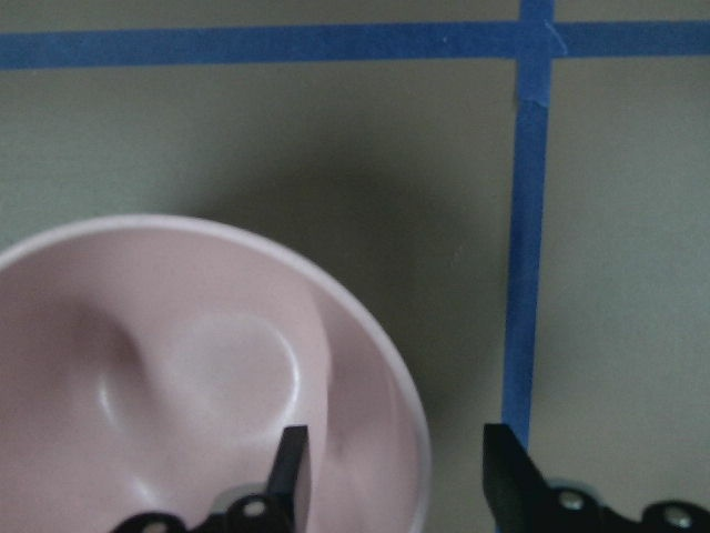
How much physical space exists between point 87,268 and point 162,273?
23 mm

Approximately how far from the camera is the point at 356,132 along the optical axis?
0.517 feet

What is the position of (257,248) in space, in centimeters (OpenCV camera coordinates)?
(-2.6, -0.5, 13.6)

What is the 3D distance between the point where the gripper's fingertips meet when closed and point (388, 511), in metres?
0.026

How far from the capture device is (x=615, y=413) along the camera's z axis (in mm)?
178

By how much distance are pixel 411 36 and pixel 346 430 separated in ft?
0.388

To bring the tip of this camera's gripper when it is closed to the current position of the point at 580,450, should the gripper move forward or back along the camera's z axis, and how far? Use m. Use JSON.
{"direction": "forward", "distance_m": 0.020}

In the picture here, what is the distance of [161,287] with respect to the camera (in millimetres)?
149

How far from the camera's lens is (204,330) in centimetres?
16.4

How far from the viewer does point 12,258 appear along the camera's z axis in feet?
0.336

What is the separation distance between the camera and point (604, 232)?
0.540ft

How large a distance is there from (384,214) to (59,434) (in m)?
0.116

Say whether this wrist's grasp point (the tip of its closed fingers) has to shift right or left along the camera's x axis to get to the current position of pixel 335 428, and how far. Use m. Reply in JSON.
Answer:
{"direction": "left", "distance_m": 0.019}

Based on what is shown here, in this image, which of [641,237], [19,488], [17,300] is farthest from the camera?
[641,237]

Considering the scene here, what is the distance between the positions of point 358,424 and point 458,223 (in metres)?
0.069

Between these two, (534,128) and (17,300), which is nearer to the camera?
(17,300)

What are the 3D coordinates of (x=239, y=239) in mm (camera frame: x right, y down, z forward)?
(-30, -7, 131)

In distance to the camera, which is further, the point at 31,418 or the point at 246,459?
the point at 246,459

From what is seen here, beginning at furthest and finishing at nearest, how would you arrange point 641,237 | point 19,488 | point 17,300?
point 641,237, point 19,488, point 17,300

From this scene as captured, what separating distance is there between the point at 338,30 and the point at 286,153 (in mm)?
39

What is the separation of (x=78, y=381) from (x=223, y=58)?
4.15 inches

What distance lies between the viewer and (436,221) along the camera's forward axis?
0.163m

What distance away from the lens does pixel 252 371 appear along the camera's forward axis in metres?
0.168

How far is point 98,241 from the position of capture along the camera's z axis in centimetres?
11.4

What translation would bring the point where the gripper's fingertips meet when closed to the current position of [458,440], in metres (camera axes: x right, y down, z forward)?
(0.023, 0.002, 0.018)

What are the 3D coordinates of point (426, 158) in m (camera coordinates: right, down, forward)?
(0.022, -0.034, 0.159)

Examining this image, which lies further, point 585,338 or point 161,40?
point 585,338
